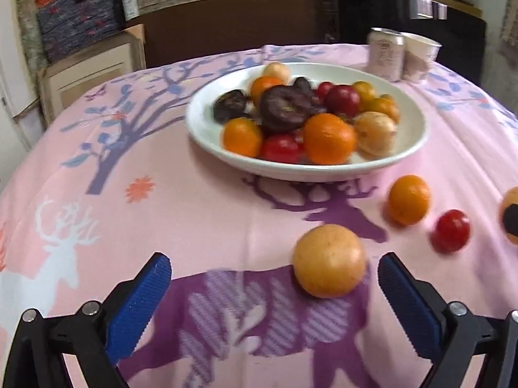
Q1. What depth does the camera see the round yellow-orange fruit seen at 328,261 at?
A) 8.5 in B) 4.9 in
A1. B

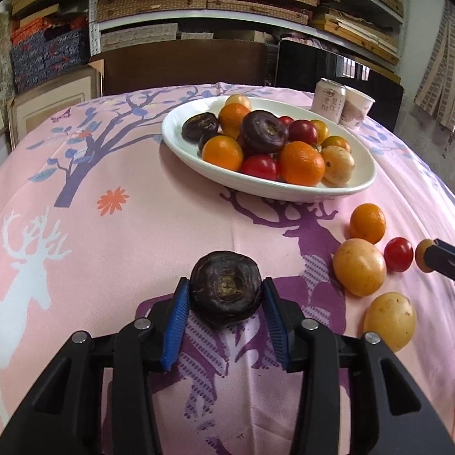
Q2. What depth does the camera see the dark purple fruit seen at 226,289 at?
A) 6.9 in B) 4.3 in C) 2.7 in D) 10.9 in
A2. B

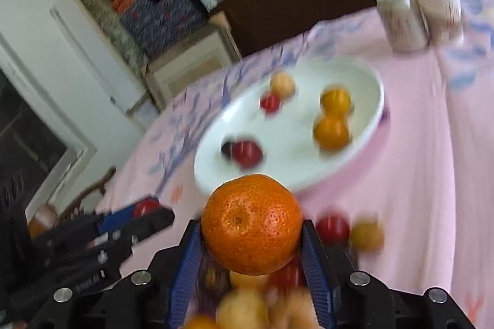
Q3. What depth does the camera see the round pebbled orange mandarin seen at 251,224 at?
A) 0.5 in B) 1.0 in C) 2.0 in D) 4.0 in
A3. D

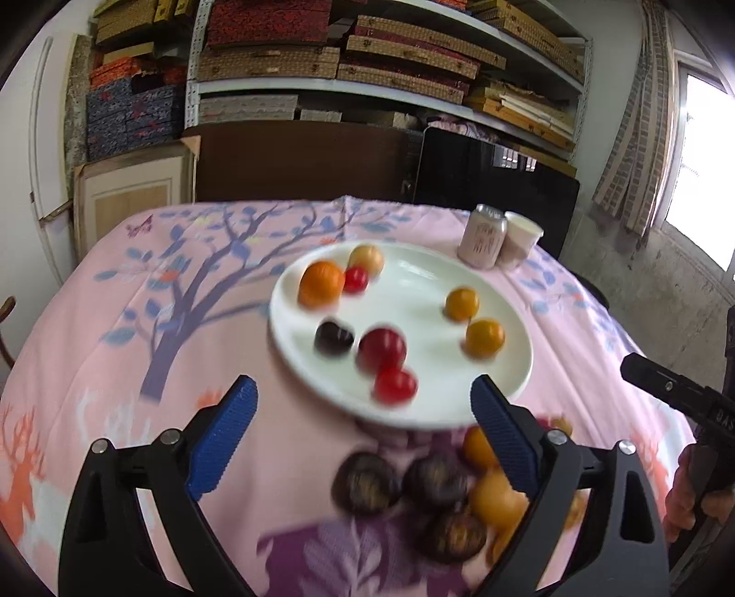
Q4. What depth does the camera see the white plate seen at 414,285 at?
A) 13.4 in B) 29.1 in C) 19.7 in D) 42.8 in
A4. A

